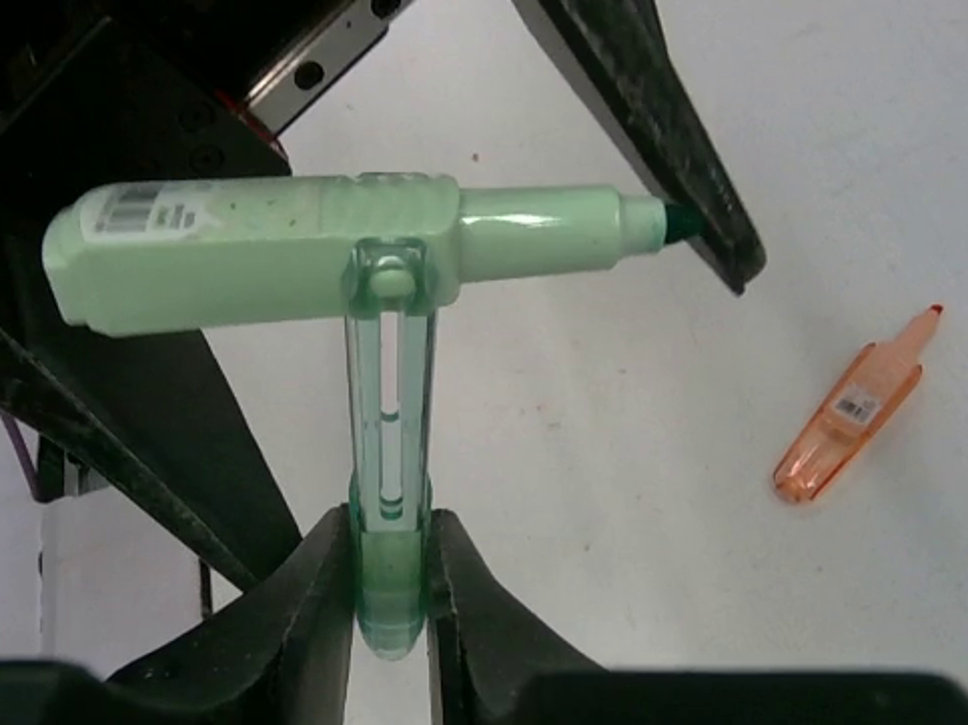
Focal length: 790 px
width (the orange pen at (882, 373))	2.6 centimeters
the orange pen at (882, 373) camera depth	34.8 centimeters
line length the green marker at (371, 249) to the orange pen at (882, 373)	33.3 centimeters
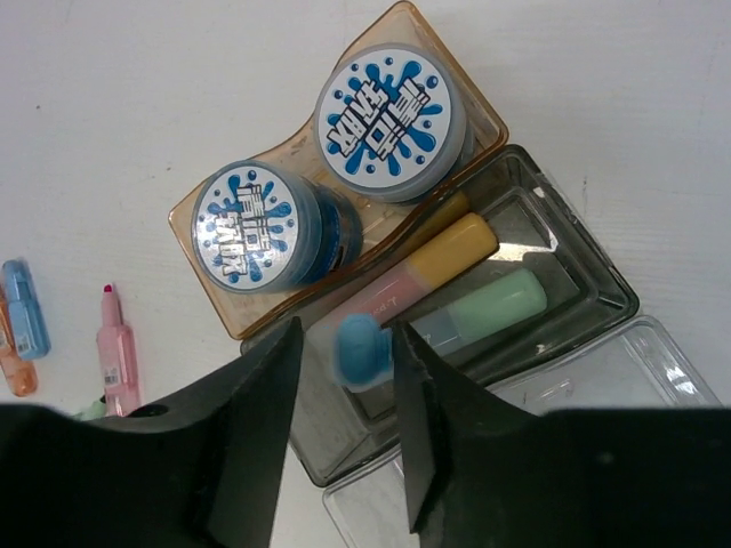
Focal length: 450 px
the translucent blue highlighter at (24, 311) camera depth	36.2 centimeters
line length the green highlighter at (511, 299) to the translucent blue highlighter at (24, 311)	37.9 centimeters
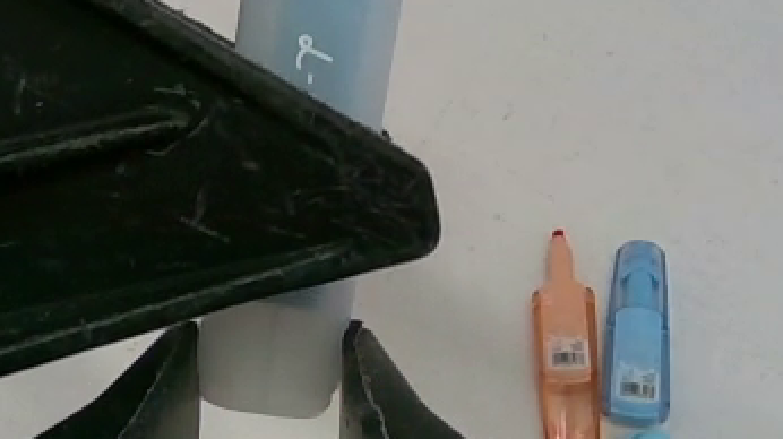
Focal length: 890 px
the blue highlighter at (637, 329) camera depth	36.7 centimeters
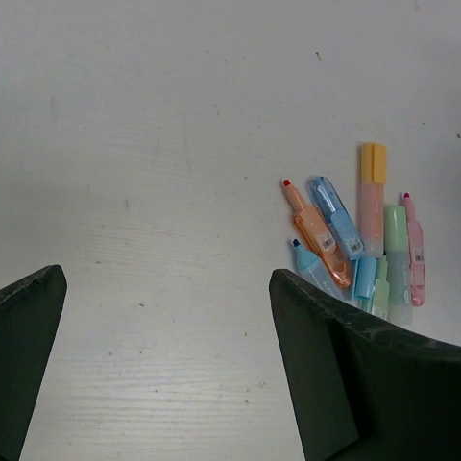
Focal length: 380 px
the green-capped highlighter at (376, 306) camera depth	35.9 centimeters
